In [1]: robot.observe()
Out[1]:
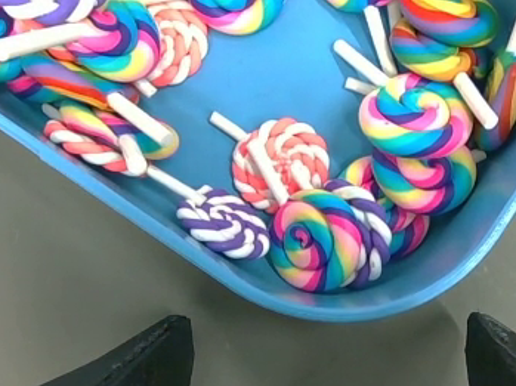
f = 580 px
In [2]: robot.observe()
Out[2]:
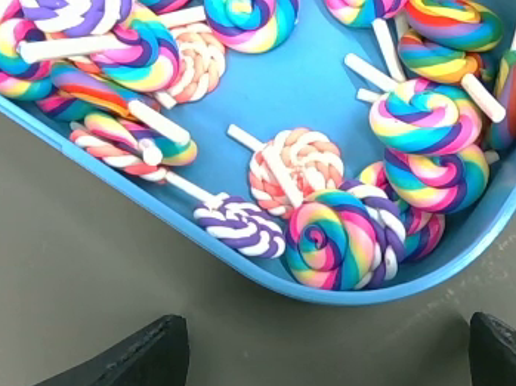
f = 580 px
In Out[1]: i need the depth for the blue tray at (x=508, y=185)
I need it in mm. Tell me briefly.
143 mm.
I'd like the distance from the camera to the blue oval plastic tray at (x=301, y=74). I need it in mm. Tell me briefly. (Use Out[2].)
It's about 196 mm away.
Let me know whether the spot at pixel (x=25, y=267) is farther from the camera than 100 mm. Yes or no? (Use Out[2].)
yes
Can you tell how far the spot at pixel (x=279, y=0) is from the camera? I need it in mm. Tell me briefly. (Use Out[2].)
188 mm from the camera.
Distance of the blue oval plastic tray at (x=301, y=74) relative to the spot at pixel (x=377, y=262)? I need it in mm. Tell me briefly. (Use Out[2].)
Roughly 71 mm in a straight line.
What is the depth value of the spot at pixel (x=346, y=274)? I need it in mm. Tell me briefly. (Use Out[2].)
I'd estimate 160 mm.
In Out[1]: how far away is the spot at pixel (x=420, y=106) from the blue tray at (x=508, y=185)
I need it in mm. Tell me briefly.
Around 35 mm.
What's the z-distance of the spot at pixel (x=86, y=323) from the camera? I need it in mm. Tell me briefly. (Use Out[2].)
Roughly 175 mm from the viewpoint.
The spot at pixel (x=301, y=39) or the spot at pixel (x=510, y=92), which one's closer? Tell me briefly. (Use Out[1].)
It's the spot at pixel (x=510, y=92).
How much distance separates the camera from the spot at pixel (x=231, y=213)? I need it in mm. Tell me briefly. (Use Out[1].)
Close to 170 mm.
